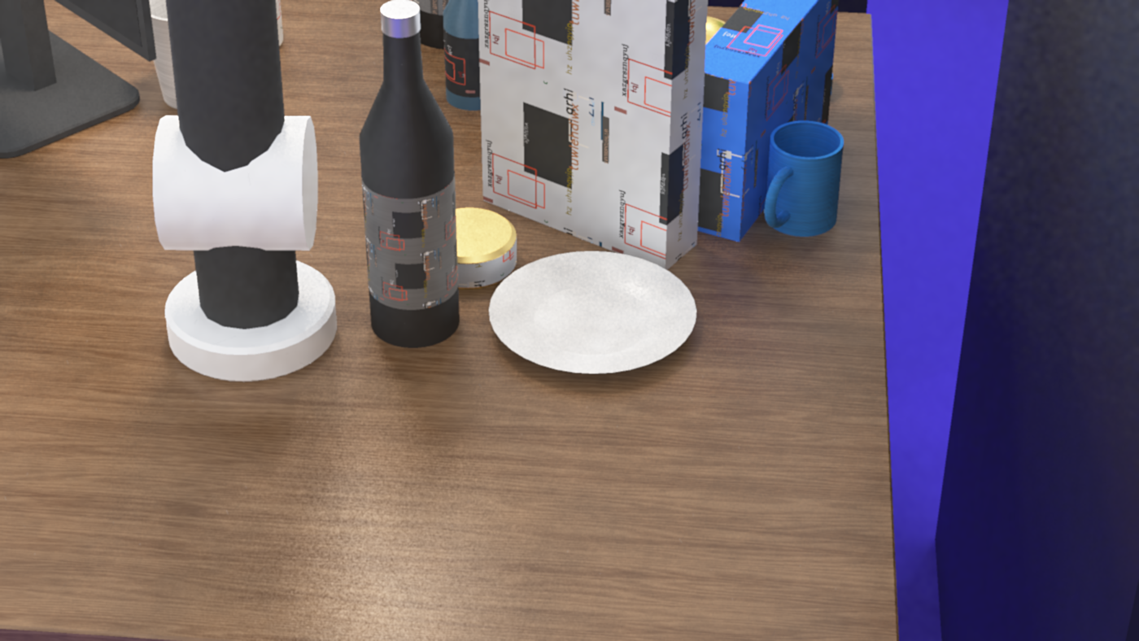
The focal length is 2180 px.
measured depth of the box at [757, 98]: 1.9m
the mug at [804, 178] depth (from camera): 1.9m
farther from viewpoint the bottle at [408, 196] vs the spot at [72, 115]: The spot at [72, 115]
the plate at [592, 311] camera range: 1.9m
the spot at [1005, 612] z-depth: 2.1m
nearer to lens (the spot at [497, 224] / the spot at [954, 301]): The spot at [497, 224]
